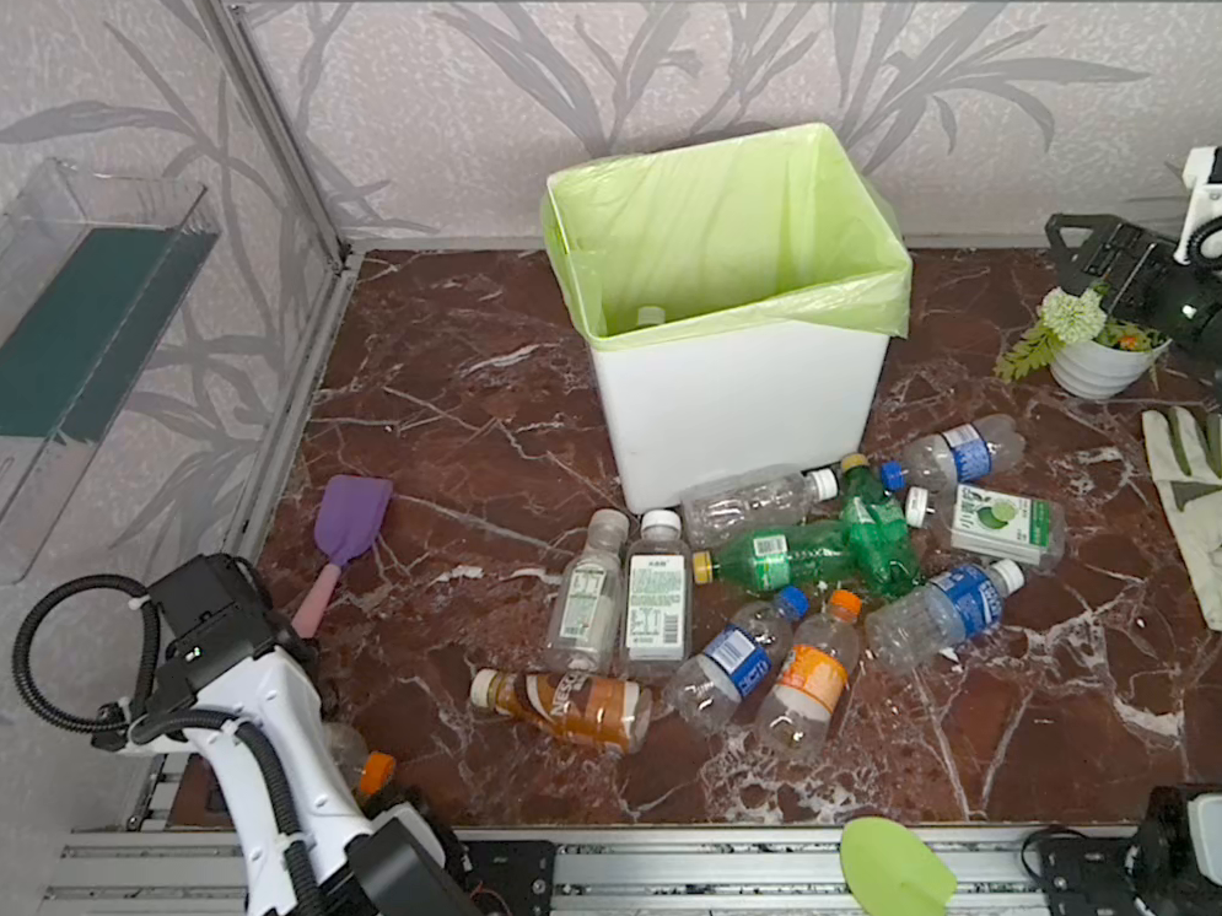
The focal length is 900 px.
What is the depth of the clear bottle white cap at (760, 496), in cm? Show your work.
True size ≈ 17.4 cm
Endpoints: (682, 520), (839, 473)
Size in pixels = sqrt((839 - 682)^2 + (520 - 473)^2) = 164 px
Depth = focal length * true size / size in pixels = 900 * 17.4 / 164 = 95.5 cm
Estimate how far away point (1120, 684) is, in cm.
86.7
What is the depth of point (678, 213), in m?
0.942
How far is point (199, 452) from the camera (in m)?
0.982
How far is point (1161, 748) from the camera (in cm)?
83.0
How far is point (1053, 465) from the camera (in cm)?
102.4
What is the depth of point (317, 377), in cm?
111.6
